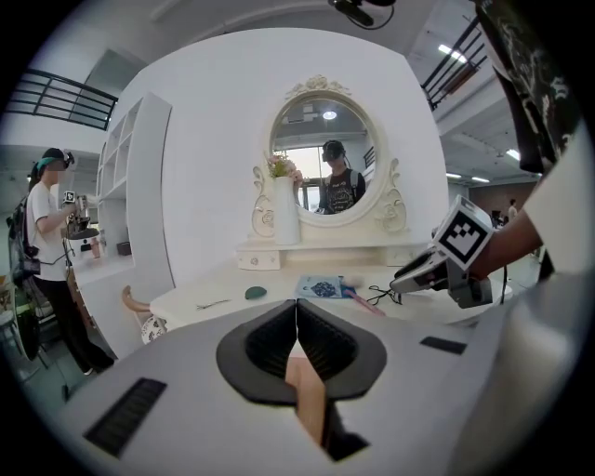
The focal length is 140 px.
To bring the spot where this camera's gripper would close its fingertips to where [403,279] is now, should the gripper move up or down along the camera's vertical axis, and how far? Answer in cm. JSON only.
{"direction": "down", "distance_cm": 2.6}

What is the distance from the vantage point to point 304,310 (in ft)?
0.300

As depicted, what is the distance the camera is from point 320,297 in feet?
1.003

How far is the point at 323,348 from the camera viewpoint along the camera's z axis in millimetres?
72

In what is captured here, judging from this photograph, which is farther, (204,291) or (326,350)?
(204,291)

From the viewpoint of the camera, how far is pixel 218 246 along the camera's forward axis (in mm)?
666

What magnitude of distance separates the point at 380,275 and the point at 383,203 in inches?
11.99

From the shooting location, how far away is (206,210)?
65.2 centimetres

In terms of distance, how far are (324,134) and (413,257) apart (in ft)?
2.037

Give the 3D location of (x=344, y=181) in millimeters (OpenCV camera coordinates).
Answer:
(206, -228, 562)

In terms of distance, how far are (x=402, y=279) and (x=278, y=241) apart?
38.4 cm

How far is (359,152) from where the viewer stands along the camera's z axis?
0.533m

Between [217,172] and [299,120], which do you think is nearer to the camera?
[299,120]

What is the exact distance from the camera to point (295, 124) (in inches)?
21.64

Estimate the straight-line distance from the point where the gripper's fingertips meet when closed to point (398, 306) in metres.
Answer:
0.259

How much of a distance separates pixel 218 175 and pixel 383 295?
806 millimetres

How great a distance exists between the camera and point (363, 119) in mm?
493

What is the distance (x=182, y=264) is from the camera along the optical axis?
0.745 m

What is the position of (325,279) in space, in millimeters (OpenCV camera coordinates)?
(86, 130, 393)

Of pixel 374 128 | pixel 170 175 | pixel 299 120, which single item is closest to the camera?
pixel 374 128

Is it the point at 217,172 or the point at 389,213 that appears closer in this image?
the point at 389,213

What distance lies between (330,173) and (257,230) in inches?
15.72

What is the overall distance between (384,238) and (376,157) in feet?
1.130

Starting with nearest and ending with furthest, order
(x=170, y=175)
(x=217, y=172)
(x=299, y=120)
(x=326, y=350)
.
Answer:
(x=326, y=350), (x=299, y=120), (x=217, y=172), (x=170, y=175)

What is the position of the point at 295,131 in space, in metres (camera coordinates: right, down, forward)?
(-0.005, -0.474, 0.558)

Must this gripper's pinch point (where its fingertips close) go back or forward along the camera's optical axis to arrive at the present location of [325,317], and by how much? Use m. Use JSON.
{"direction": "back", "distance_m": 0.032}

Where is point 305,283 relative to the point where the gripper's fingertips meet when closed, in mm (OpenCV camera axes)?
(17, 80, 266)
